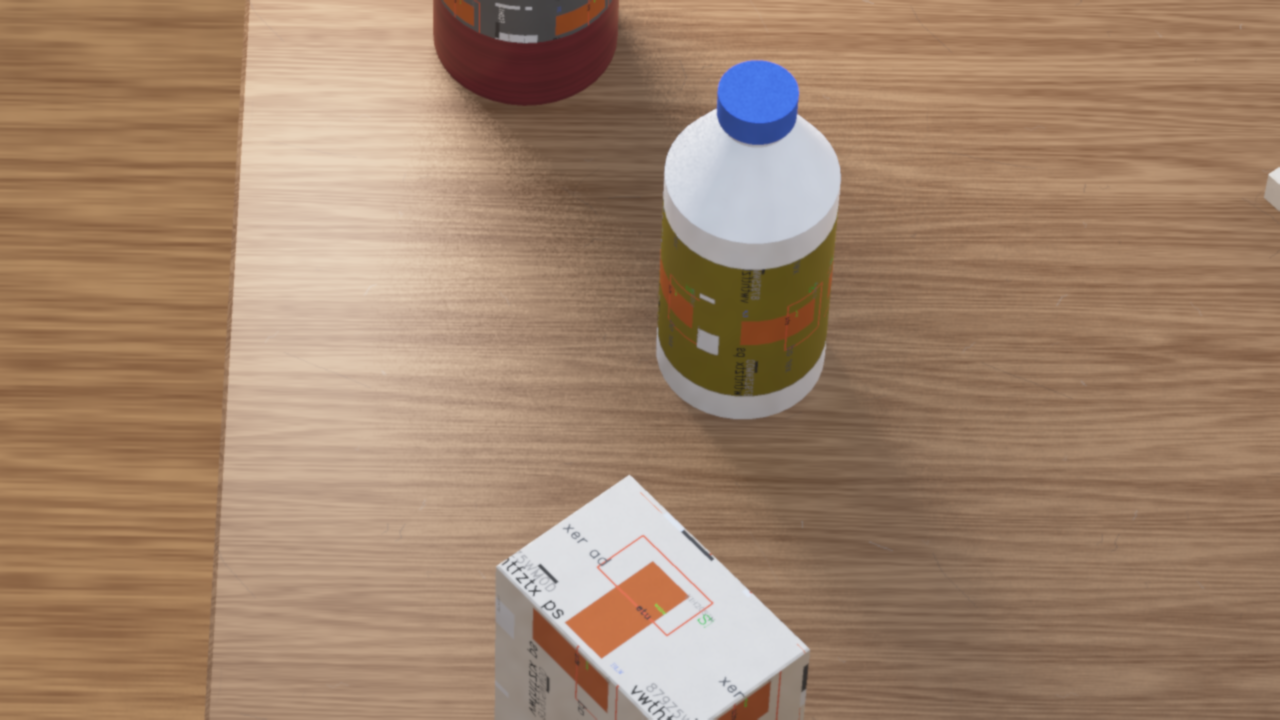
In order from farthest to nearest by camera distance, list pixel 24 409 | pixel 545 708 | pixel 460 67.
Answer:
pixel 24 409 → pixel 460 67 → pixel 545 708

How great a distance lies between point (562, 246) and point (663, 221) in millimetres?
110

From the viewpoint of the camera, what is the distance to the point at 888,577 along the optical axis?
2032 millimetres

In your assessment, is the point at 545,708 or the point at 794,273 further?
the point at 794,273

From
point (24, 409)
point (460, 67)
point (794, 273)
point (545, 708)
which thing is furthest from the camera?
point (24, 409)

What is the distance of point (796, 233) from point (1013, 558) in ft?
0.519

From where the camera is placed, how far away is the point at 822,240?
2.005 meters

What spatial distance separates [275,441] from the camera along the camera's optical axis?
6.766ft

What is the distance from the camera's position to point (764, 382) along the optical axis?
2056 millimetres

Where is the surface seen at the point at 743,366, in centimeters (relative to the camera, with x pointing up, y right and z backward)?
(-0.2, 4.0, -204.6)

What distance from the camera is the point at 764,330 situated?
202.9cm

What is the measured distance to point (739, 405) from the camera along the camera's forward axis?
206.7cm

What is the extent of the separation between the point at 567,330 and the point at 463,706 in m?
0.181

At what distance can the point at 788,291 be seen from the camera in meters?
2.014

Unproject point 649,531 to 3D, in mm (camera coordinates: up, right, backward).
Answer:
(-59, 3, -1833)

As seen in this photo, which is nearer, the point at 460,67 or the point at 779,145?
the point at 779,145

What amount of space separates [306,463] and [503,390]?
8.4 centimetres

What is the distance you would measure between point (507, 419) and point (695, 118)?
17.0 centimetres

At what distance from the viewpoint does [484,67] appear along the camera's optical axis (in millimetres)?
2152

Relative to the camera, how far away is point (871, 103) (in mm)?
2171

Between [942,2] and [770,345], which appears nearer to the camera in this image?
[770,345]

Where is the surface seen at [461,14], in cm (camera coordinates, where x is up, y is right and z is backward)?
(13.9, -7.2, -213.5)

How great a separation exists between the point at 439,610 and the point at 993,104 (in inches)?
13.20
